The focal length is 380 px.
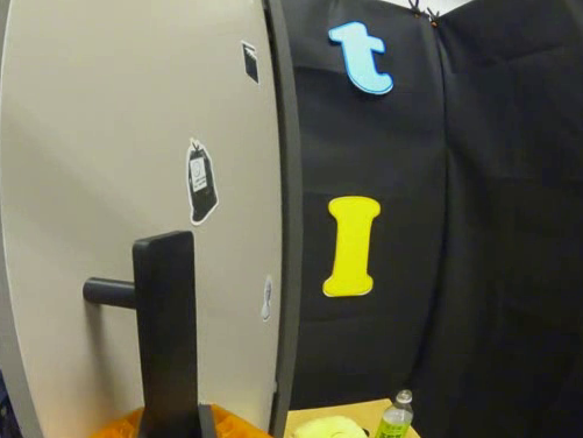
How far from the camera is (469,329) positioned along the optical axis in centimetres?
99.8

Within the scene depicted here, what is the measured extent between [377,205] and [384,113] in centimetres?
30.6

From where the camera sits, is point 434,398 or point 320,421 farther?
point 434,398

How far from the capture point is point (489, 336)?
92.8cm

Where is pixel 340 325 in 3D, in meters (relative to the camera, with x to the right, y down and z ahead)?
(0.147, 0.328, 1.015)

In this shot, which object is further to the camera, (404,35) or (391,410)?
(404,35)

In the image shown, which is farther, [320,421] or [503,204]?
[503,204]

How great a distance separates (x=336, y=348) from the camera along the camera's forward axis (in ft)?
3.324

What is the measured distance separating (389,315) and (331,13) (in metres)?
1.035

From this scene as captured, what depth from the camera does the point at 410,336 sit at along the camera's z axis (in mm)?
1086

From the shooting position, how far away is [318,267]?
0.992 metres

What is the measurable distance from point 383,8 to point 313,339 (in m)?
1.217

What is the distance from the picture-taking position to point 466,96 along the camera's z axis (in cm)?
106.7

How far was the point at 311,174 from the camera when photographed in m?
0.986

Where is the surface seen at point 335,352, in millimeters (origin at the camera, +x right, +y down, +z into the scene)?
(142, 419, 1013)

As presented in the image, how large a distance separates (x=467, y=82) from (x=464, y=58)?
0.317 ft

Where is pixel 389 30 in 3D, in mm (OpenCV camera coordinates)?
(368, -696, 1088)

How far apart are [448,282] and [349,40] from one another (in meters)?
0.859

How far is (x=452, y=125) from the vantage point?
112.3cm

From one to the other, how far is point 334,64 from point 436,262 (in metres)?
0.715

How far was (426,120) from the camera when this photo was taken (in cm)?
110.9
